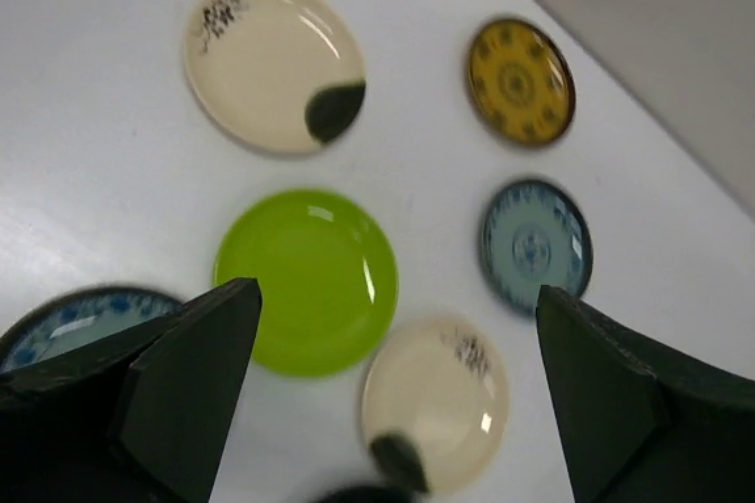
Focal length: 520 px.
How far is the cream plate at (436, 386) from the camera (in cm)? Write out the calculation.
True size ≈ 15.0 cm
Edges: (435, 318), (435, 491)
Apparent size = 491 - 318 = 173 px
Distance from the camera = focal length × true size / apparent size = 520 × 15.0 / 173 = 45.1 cm
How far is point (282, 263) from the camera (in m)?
0.41
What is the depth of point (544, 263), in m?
0.55
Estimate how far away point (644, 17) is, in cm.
57.9
